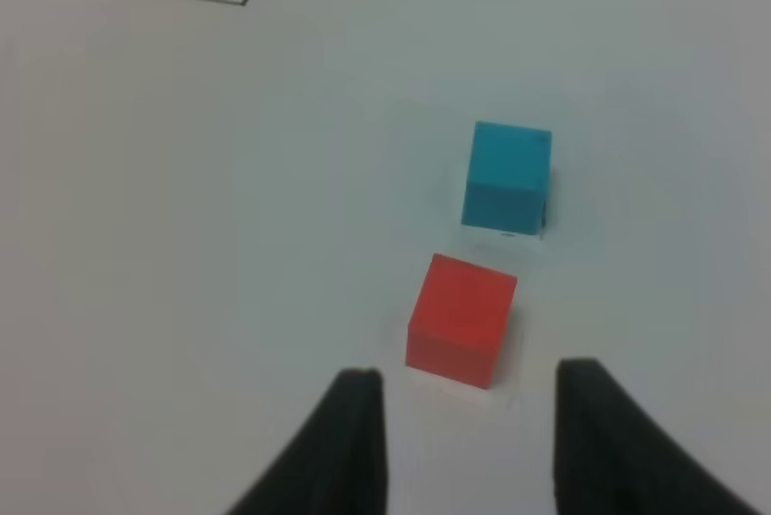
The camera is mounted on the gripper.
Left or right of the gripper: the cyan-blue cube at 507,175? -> right
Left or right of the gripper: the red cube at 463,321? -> right
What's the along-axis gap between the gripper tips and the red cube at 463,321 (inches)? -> around 8.4 in
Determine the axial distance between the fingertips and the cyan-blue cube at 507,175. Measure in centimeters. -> around 28.3 cm
